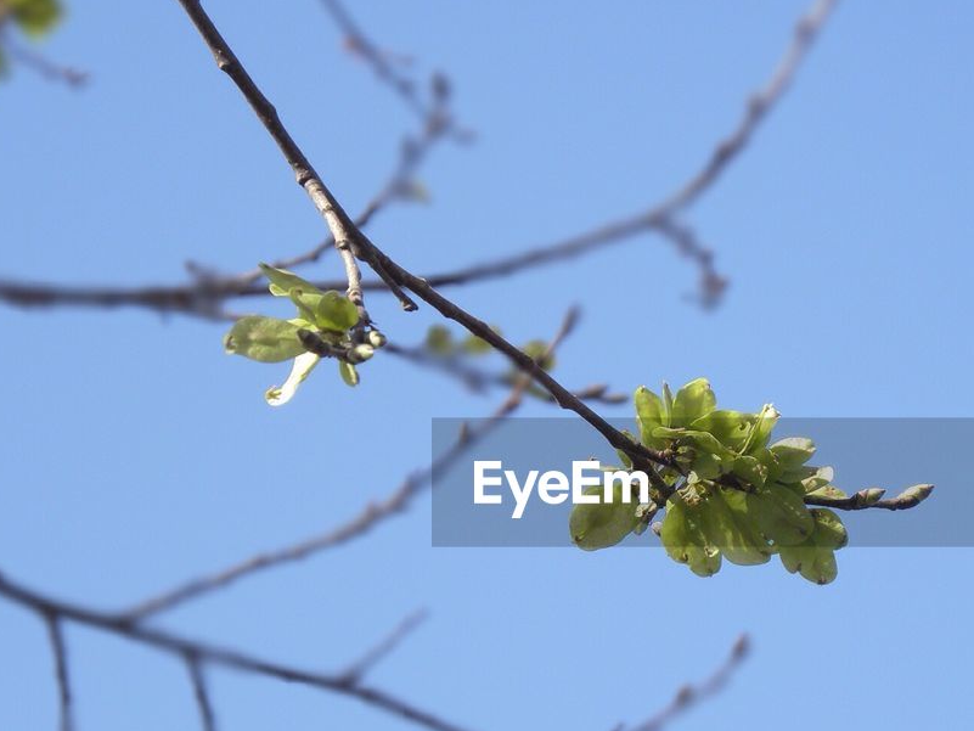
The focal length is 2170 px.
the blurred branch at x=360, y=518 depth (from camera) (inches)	20.8
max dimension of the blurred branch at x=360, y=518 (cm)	13.0
